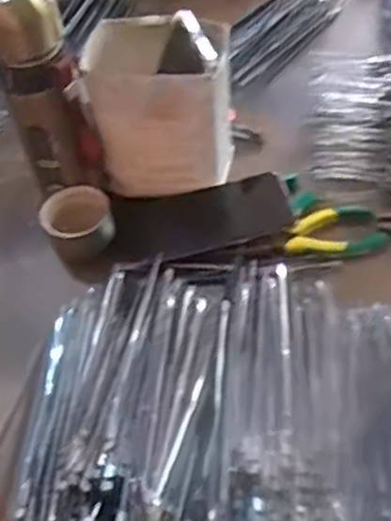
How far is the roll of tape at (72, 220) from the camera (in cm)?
63.9
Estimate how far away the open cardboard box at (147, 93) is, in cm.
64.0
